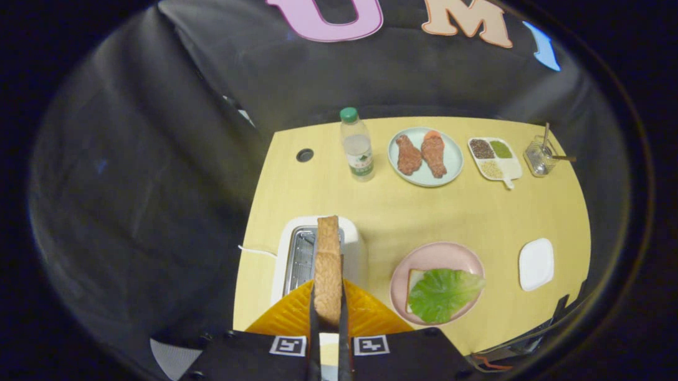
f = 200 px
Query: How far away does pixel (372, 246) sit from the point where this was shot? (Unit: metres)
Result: 0.434 m
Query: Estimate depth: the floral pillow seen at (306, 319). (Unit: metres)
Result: Not visible
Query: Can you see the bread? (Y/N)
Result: Y
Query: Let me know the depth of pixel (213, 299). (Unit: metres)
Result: 0.538 m
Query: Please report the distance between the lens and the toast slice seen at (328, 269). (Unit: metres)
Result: 0.115 m
